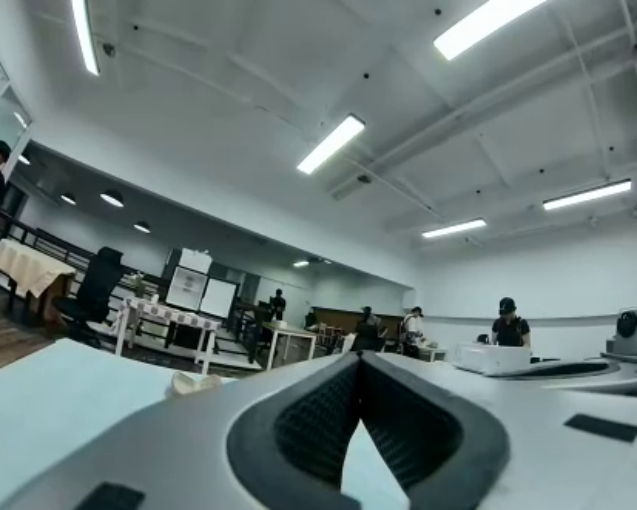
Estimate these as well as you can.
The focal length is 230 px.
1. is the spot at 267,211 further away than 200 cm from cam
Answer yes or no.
Yes.
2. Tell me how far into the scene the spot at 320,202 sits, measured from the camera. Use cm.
I'd say 442.5 cm.
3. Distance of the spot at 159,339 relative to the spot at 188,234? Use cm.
Estimated: 331.3 cm.
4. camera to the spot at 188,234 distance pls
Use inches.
Around 229.5 in.
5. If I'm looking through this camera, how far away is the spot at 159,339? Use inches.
126.4 in from the camera.
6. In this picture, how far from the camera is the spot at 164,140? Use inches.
124.5 in.
